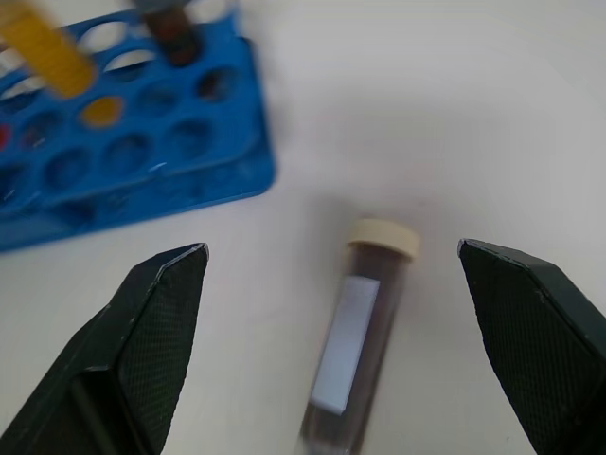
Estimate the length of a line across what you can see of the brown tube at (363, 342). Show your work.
Actual size ≈ 2.5 cm
Opposite edges: (328, 333), (385, 348)
Apparent size = sqrt((385 - 328)^2 + (348 - 333)^2) = 59 px
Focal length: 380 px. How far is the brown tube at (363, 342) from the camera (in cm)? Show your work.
Distance from the camera = focal length * actual size / apparent size = 380 * 2.5 / 59 = 16.1 cm
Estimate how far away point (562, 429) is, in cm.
6.3
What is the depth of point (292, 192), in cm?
21.9
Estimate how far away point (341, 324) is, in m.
0.16
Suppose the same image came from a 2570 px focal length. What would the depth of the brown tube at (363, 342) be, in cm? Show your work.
Distance from the camera = focal length * actual size / apparent size = 2570 * 2.5 / 59 = 108.9 cm
